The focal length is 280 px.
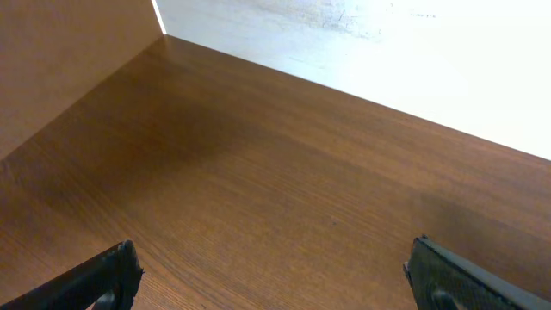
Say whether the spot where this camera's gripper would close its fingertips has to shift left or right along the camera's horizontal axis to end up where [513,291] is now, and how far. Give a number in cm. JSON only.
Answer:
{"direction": "right", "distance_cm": 5.3}

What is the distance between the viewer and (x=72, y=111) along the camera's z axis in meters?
0.525

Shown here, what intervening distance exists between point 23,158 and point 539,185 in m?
0.825

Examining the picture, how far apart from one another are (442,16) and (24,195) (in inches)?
26.04

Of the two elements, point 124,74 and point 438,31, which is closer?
point 438,31

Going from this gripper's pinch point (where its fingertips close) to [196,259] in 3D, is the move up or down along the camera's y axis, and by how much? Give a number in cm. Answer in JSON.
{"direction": "down", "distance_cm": 10.2}

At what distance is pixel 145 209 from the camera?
40.6 cm

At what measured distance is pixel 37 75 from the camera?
46.5 cm

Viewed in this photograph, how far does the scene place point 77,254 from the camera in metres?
0.370

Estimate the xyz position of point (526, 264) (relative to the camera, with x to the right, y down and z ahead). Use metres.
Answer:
(0.321, 0.140, 0.355)

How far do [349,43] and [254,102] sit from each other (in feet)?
0.644

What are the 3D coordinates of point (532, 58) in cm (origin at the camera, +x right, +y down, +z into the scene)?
(33.2, -12.7, 35.9)

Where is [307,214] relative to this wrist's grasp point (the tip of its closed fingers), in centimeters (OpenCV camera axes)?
(4.6, 5.0, 30.3)

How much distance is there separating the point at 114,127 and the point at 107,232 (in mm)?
203

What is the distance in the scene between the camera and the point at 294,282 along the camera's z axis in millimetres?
347

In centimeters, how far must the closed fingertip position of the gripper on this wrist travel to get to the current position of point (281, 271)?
28.3

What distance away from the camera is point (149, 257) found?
14.41 inches

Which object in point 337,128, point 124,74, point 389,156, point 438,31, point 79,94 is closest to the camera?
point 438,31

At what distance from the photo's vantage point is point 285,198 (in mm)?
415

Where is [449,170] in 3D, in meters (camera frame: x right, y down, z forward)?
(0.275, 0.023, 0.439)

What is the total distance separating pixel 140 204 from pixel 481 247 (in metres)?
0.478

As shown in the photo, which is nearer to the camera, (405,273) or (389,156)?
(405,273)

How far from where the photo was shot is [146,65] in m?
0.604

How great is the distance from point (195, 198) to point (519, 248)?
45.0 centimetres

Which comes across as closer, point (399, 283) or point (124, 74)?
point (399, 283)

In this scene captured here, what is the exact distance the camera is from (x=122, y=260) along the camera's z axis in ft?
0.280

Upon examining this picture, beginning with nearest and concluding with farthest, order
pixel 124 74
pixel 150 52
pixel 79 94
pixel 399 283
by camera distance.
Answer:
pixel 399 283
pixel 79 94
pixel 124 74
pixel 150 52
